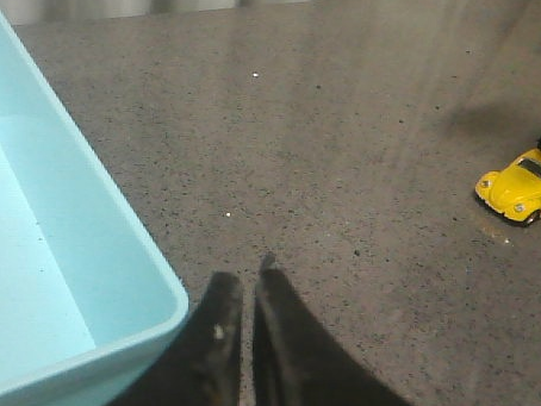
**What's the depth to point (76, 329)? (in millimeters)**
297 millimeters, roughly.

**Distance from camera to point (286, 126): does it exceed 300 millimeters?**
yep

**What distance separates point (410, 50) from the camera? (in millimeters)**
It's 726 millimeters away.

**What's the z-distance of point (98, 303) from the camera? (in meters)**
Point (98, 303) sits about 0.277 meters away.

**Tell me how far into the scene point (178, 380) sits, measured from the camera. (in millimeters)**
About 72 millimeters from the camera.

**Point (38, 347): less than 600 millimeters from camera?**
yep

